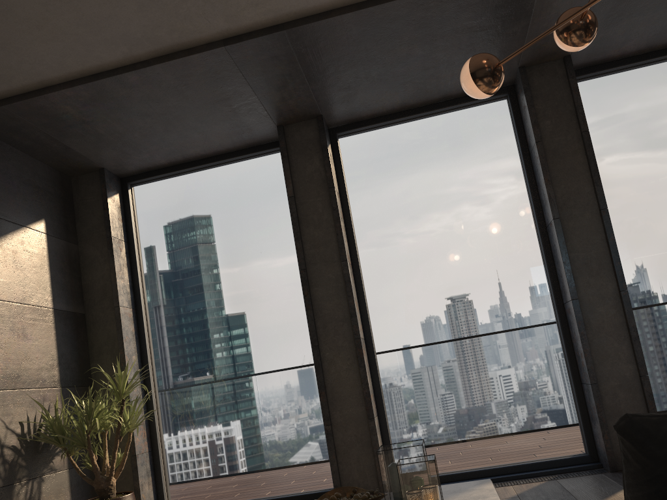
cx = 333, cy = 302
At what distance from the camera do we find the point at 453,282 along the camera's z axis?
4.54 metres

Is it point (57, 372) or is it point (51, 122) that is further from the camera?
point (57, 372)

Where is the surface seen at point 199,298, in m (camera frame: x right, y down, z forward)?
(-1.14, -0.04, 4.90)

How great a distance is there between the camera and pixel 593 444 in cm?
419

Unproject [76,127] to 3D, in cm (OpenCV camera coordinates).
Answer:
(-185, -127, 415)

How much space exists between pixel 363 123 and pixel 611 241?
214 cm

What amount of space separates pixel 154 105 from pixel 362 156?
1.69 m

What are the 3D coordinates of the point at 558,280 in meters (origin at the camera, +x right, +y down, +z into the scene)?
(1.71, -0.17, 4.36)

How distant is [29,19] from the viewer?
3071 mm

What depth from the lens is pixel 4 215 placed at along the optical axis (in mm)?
4052

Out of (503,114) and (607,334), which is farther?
(503,114)

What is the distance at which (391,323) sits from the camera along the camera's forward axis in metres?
4.59

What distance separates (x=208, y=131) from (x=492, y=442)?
3.26 metres

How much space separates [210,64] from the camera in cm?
366

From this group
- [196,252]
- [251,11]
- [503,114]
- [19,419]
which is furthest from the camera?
[196,252]

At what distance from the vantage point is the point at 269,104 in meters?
4.28

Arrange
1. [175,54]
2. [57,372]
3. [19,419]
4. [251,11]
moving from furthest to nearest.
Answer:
[57,372]
[19,419]
[175,54]
[251,11]

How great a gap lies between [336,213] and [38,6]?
7.56ft

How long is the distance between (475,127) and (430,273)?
1.24m

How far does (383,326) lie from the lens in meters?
4.60

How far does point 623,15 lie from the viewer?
3881 mm

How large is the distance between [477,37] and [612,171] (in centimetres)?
152

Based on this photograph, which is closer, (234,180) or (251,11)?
(251,11)
